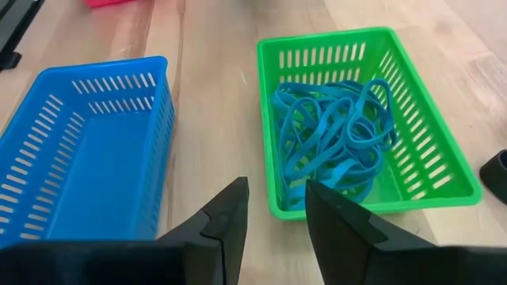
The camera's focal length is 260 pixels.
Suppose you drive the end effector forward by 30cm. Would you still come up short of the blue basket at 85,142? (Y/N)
N
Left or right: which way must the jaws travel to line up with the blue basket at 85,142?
left
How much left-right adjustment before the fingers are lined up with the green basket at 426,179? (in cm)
right by 10.4cm
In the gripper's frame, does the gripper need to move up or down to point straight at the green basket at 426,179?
down
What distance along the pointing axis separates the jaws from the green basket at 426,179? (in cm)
5.3cm
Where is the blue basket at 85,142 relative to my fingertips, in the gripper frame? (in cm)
left by 17.2cm, down by 3.0cm, forward by 13.1cm
